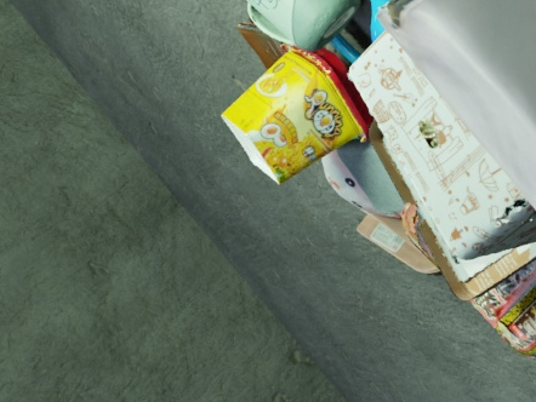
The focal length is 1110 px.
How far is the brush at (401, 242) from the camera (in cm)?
137.2
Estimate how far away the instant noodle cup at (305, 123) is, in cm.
117.3
